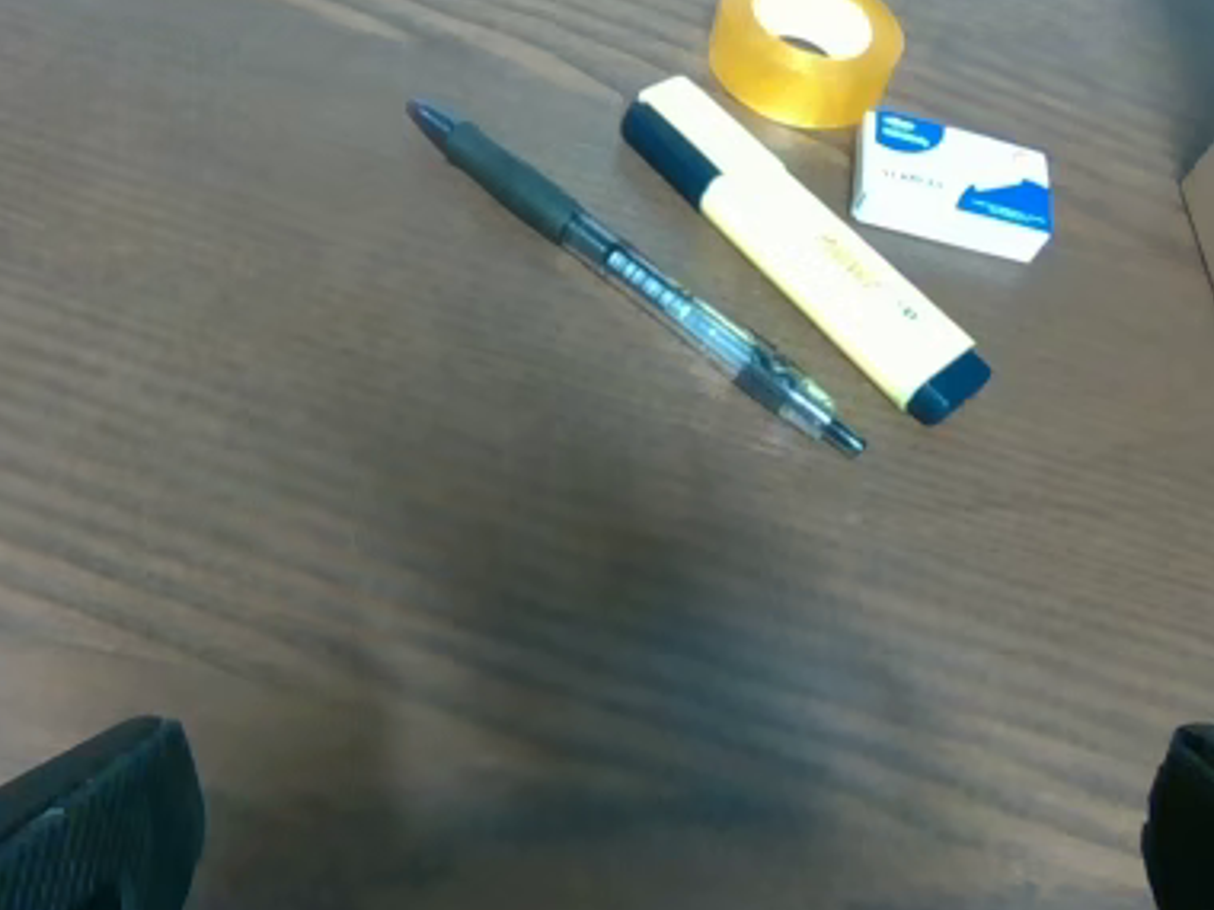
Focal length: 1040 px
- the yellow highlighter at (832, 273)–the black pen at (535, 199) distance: 0.075 m.
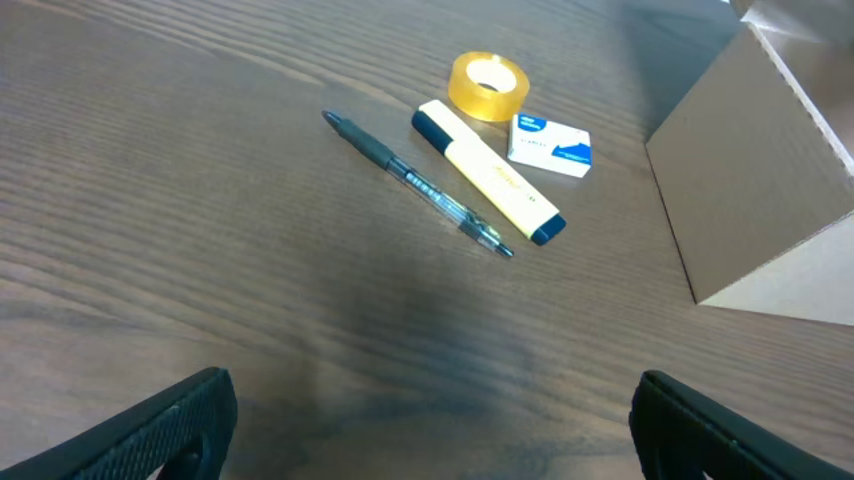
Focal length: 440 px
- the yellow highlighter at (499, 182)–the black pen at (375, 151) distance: 0.075 m.
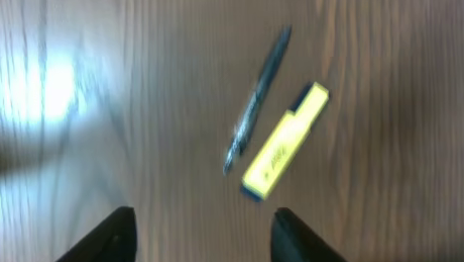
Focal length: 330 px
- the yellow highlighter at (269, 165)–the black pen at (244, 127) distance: 0.040 m.
